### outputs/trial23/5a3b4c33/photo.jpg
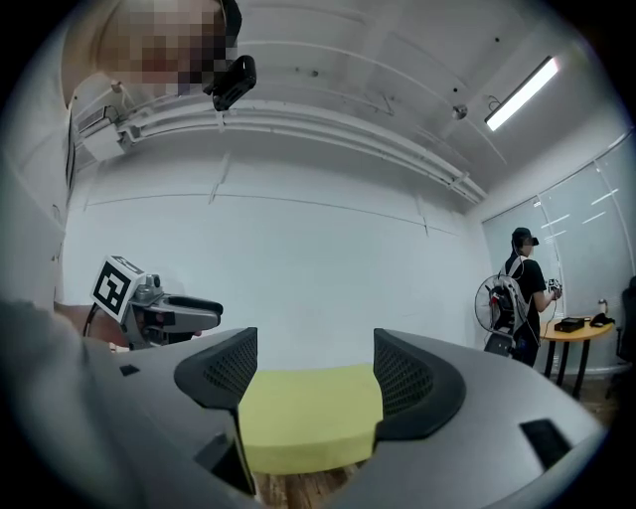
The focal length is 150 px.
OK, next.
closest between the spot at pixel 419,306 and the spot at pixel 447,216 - The spot at pixel 419,306.
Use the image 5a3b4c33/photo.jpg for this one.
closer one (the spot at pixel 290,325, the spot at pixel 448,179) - The spot at pixel 290,325.
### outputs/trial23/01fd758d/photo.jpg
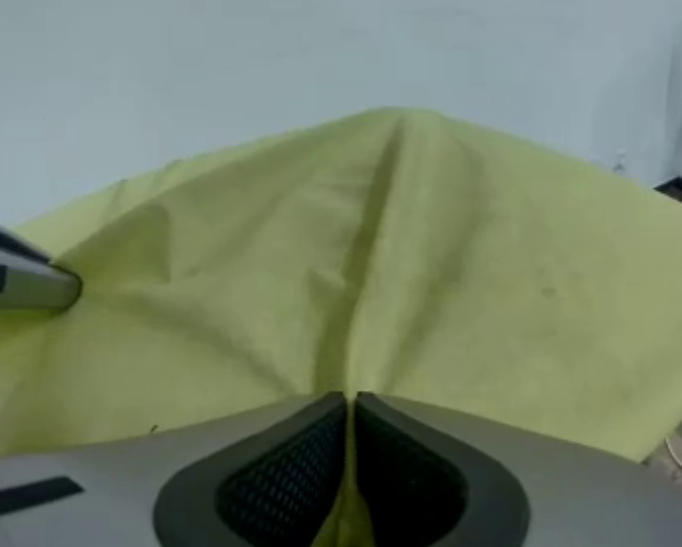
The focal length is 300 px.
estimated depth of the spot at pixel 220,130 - 0.6 m.
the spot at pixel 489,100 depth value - 0.7 m.
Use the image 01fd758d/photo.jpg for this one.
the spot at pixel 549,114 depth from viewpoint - 0.8 m.
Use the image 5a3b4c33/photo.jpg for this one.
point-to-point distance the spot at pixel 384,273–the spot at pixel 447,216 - 1.7 m.
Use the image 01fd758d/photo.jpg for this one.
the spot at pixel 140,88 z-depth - 0.5 m.
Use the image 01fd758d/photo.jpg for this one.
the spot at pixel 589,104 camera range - 0.8 m.
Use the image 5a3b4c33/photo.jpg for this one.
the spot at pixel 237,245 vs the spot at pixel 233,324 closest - The spot at pixel 233,324.
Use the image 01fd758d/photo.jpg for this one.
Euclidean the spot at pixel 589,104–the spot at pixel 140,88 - 1.5 m.
